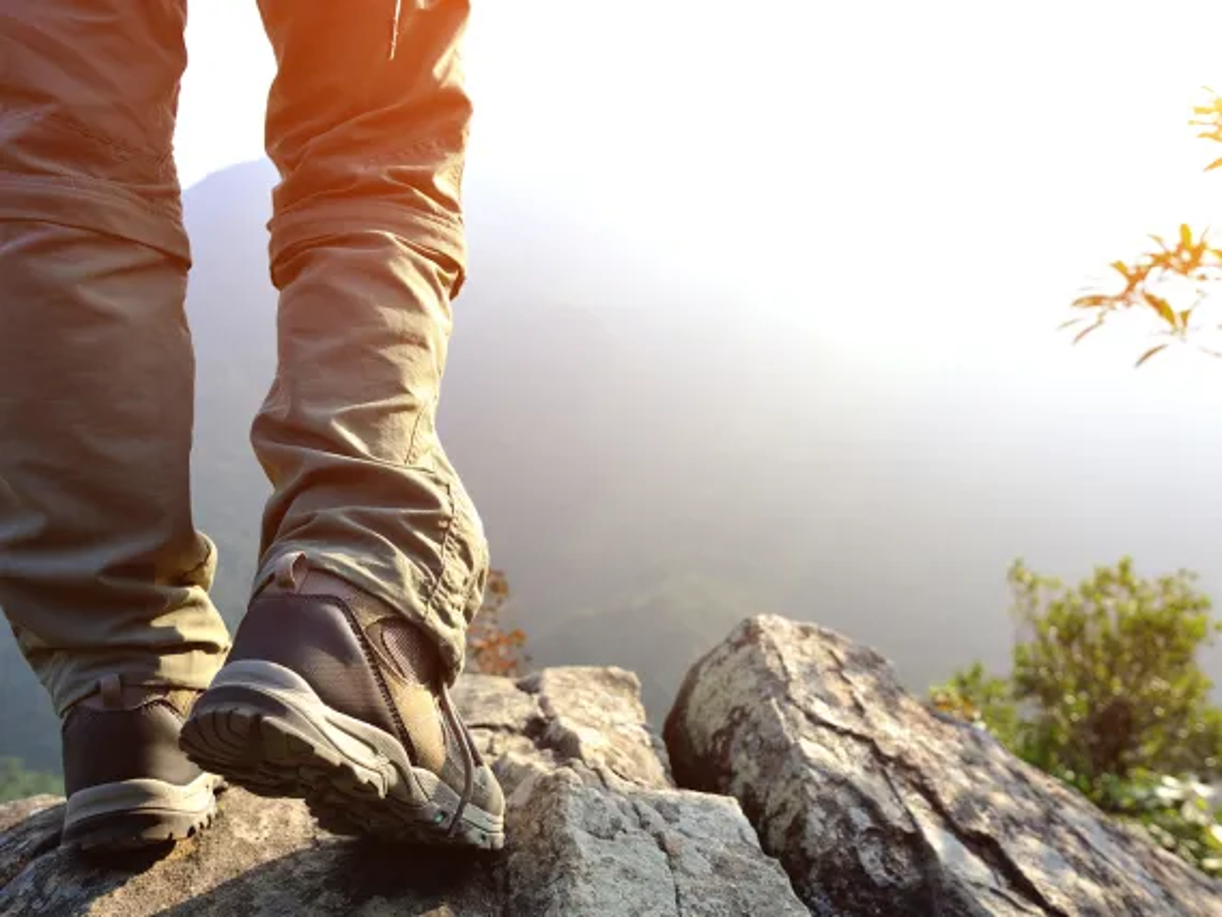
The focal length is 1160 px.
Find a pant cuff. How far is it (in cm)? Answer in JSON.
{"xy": [128, 668], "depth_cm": 82.2}
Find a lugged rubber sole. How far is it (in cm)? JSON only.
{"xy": [323, 760], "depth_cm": 65.6}
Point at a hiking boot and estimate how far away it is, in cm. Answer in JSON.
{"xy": [347, 720], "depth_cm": 68.7}
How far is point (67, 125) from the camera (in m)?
0.800
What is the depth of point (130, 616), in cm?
82.4
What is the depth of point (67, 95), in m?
0.800
